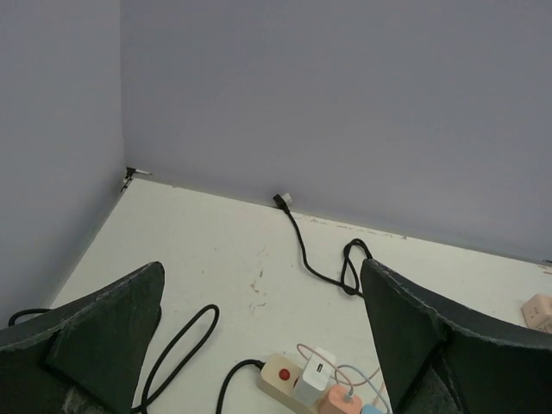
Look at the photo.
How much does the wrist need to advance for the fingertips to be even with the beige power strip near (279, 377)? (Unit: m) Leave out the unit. 0.06
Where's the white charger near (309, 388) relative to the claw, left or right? right
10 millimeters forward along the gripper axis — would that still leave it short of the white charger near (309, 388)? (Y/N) Y
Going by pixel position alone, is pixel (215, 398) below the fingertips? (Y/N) Y
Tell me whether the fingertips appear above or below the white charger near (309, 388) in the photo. above
